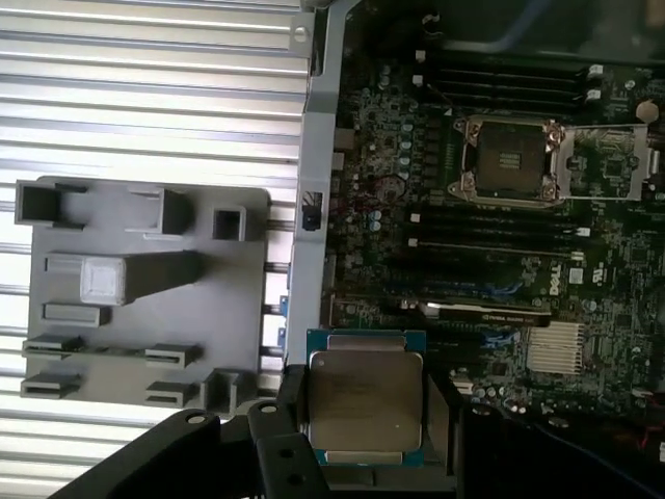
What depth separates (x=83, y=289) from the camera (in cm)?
24.1

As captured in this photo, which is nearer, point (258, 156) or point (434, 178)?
point (434, 178)

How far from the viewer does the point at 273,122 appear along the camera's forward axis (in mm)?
378

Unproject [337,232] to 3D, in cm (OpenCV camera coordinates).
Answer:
(0.3, -1.9, 35.8)

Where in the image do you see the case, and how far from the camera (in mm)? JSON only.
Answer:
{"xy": [136, 290], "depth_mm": 259}

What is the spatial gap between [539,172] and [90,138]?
1.343 feet

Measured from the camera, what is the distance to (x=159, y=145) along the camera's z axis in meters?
0.382

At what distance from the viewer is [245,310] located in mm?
380

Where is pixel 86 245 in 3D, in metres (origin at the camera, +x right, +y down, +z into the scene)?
(-0.229, -0.008, 0.378)

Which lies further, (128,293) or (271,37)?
(271,37)

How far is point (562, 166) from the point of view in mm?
346

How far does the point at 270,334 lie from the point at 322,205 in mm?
209

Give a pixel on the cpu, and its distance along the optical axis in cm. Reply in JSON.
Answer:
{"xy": [365, 399], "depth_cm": 15.5}

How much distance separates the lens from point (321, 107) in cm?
21.1

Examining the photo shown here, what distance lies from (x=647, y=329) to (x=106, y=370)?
49.4cm

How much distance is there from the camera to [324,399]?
15.6cm

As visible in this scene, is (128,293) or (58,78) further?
(58,78)

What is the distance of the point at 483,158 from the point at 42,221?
0.380 metres

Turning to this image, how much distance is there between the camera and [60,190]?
14.41 inches
